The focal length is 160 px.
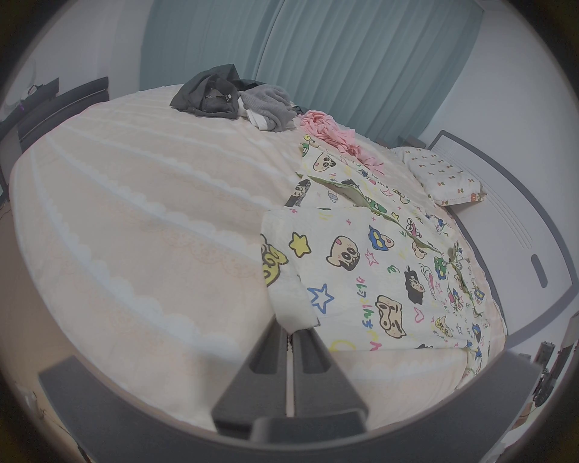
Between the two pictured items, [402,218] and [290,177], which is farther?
[402,218]

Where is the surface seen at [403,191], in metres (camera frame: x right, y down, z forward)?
(0.378, -0.130, 0.438)

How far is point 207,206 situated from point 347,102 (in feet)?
5.301

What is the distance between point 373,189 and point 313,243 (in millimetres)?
233

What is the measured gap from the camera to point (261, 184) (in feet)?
0.672

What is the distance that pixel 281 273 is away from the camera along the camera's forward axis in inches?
4.29

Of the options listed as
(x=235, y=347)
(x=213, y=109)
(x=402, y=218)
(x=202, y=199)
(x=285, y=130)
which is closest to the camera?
(x=235, y=347)

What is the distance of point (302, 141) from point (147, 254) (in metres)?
0.372

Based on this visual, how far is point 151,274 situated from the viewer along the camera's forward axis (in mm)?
92

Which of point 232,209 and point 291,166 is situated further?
point 291,166

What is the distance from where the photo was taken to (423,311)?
0.145 meters

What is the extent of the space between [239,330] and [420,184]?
99.5 cm

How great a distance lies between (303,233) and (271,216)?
33 mm

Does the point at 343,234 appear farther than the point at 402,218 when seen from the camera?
No

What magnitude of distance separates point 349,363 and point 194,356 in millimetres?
113

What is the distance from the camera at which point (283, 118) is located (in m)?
0.361

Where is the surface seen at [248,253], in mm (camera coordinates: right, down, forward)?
(-34, 19, 128)

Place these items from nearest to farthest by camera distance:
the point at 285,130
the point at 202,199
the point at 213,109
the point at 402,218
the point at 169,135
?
the point at 202,199
the point at 169,135
the point at 402,218
the point at 213,109
the point at 285,130

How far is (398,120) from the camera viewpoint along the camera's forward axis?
3.730 feet

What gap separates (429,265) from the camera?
220mm

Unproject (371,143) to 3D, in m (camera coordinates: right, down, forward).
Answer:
(0.567, -0.597, 0.903)

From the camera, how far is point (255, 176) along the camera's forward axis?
212 mm

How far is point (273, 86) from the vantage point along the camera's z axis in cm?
38.0
